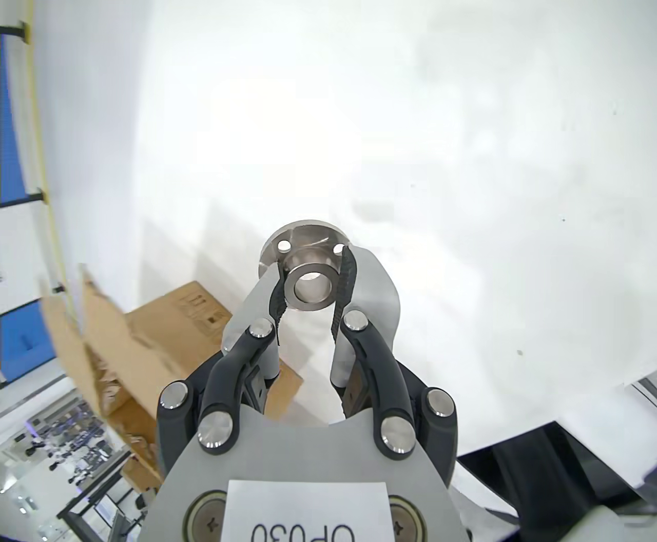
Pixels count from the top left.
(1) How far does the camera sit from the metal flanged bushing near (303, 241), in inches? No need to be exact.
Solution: 5
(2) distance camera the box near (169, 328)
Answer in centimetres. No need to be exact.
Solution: 32
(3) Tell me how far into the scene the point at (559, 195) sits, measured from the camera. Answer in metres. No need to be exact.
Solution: 0.16
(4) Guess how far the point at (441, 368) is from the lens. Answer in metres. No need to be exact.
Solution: 0.25
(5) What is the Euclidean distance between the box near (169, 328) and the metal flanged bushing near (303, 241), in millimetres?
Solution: 289
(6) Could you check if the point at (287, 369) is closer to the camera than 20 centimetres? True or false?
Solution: False
